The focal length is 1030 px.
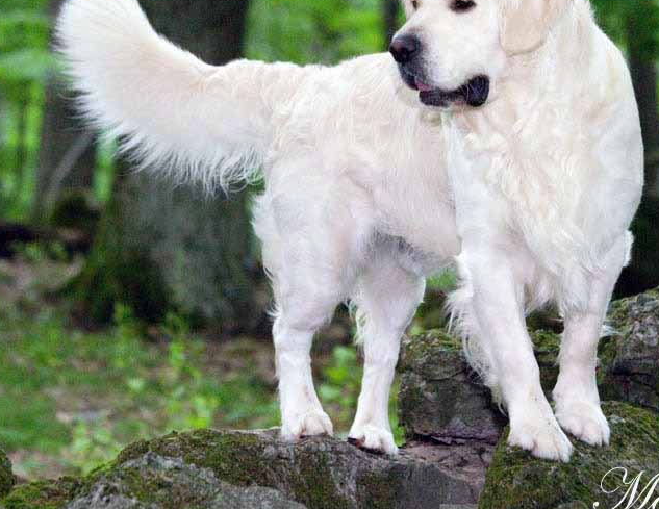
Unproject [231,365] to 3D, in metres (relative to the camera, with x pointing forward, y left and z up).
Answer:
(7.22, 0.68, -0.77)

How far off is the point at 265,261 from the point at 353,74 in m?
0.79

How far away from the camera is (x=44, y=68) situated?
36.8 feet

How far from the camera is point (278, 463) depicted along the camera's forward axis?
3240mm

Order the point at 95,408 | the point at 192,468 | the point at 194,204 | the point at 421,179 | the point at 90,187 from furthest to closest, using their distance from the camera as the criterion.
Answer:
the point at 90,187 → the point at 194,204 → the point at 95,408 → the point at 421,179 → the point at 192,468

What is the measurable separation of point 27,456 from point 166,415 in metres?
0.94

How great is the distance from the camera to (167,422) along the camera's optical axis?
6155mm

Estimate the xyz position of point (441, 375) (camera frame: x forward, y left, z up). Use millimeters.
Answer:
(3891, -420, -450)

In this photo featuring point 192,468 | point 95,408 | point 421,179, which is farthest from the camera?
point 95,408

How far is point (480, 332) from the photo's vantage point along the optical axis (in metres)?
3.29

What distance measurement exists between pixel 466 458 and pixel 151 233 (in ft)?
14.7

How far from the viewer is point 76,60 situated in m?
4.01

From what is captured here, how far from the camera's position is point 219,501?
9.34ft

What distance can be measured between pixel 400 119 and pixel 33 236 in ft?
27.0

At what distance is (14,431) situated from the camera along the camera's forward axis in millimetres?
5798

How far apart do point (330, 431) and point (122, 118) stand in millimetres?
1498

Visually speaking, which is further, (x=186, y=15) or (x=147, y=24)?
(x=186, y=15)

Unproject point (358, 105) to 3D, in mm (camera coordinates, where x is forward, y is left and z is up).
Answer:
(3729, -106, 540)

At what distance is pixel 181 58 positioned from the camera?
4.10 m

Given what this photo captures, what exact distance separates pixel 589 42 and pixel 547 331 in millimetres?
1384

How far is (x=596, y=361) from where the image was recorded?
11.0 feet

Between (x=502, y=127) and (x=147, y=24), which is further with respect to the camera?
(x=147, y=24)

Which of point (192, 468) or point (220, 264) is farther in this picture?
point (220, 264)
